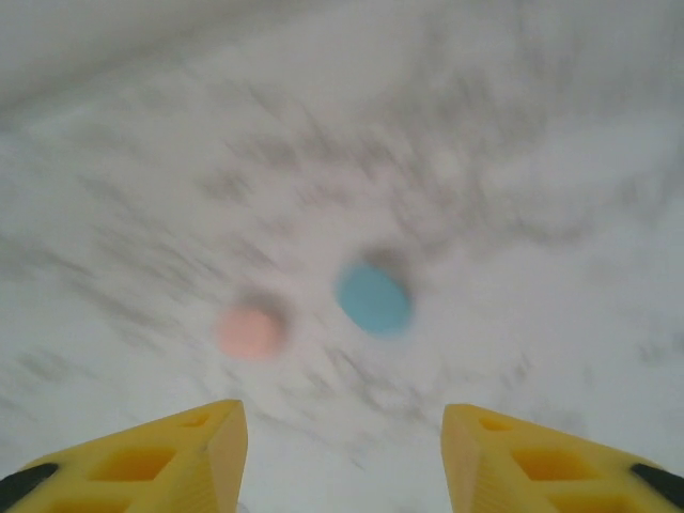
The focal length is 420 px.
nearest pick (the surface at [81, 127], the surface at [160, 246]) = The surface at [160, 246]
deeper of the surface at [16, 269] and the surface at [172, 180] = The surface at [16, 269]
the surface at [531, 265] depth value = 0.29 m
closest between the surface at [173, 410] and the surface at [149, 135] = The surface at [173, 410]
